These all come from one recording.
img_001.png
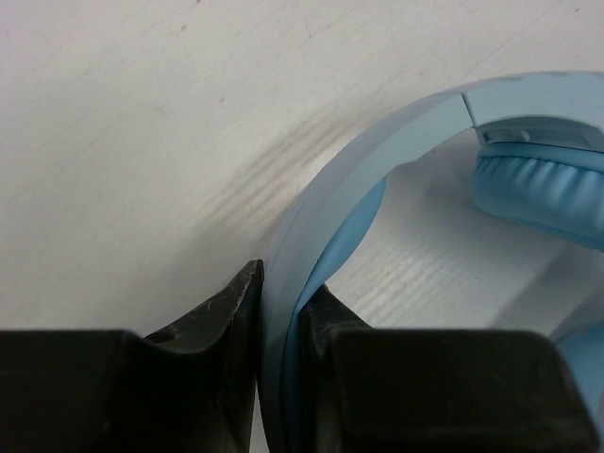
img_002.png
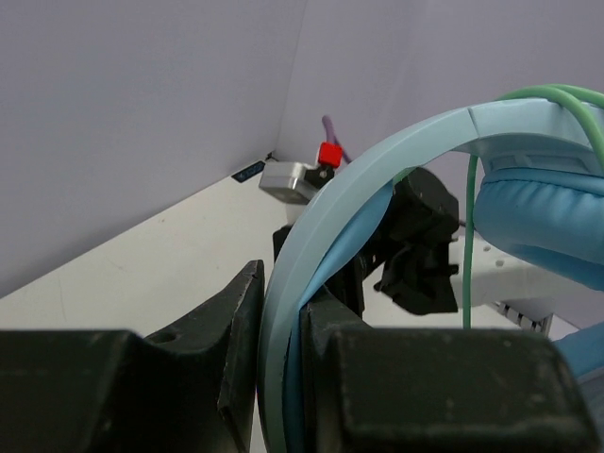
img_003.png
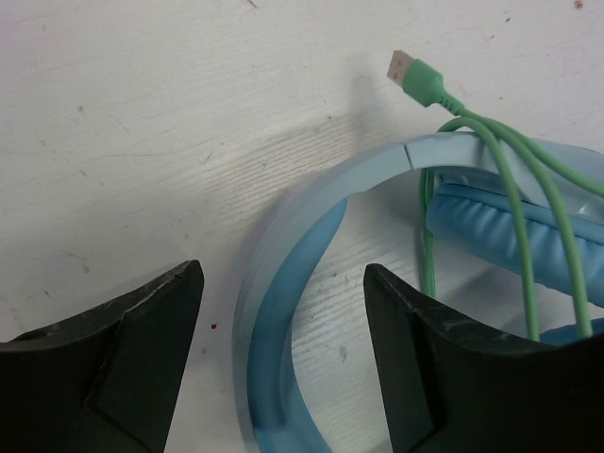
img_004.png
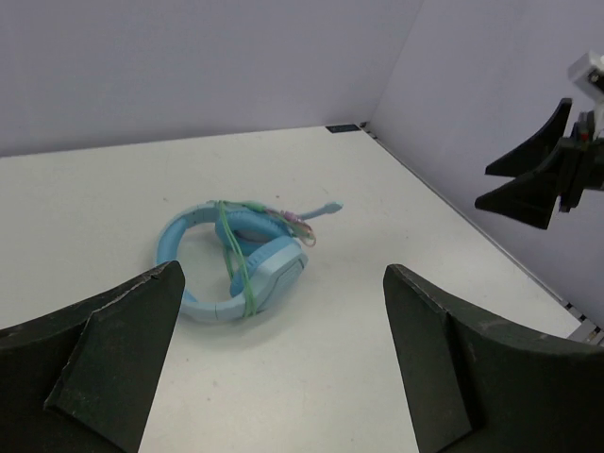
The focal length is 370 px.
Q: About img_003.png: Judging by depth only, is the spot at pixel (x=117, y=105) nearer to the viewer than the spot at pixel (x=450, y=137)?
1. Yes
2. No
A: 2
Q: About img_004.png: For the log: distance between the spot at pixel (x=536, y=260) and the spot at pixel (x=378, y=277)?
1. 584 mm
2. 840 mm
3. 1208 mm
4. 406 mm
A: 4
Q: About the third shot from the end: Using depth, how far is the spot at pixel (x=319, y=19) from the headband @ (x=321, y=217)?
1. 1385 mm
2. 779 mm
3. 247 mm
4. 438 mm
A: 2
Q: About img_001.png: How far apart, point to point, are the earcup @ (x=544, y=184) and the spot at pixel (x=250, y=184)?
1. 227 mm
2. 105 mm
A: 2
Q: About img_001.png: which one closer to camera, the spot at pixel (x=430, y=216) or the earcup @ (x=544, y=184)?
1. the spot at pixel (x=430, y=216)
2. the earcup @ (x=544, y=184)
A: 2
